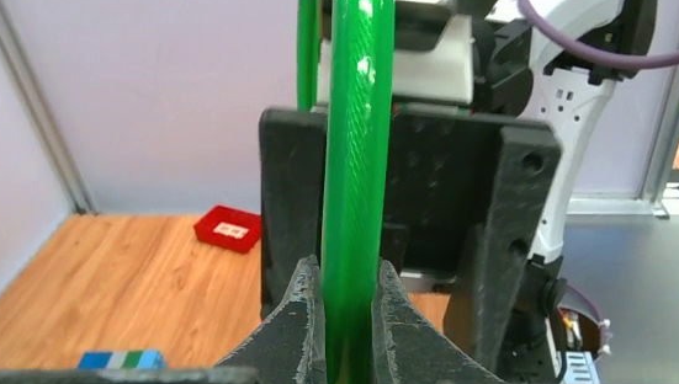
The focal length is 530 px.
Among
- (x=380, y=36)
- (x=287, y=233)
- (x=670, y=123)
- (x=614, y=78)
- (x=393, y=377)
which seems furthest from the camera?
(x=670, y=123)

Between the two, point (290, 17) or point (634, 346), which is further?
point (290, 17)

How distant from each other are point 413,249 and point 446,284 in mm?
31

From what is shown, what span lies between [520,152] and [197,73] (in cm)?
75.1

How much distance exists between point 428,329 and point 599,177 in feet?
2.838

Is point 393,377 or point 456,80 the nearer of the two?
point 393,377

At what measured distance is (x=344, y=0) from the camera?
97mm

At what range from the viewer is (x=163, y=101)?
89.3 cm

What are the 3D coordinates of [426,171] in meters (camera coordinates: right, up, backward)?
(0.033, 0.008, -0.201)

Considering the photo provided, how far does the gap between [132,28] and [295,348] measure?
849 mm

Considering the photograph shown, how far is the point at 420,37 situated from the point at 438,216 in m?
0.069

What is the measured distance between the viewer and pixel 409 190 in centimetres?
20.5

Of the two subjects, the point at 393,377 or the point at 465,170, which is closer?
the point at 393,377

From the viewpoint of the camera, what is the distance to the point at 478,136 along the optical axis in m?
0.192

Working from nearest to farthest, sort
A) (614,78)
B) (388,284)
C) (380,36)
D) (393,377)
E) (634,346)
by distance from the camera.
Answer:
(393,377), (380,36), (388,284), (614,78), (634,346)

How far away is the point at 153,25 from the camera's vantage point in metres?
0.820

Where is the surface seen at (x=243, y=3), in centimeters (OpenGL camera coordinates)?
(-13.8, 27.3, -78.2)

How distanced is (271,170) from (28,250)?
0.880 metres

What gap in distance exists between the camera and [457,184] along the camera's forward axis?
0.666 feet

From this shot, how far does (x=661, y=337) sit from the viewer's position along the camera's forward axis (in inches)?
24.86

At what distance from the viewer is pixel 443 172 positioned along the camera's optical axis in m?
0.201

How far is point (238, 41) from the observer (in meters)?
0.817

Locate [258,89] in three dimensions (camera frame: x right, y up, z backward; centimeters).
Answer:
(-12.9, 16.3, -85.8)
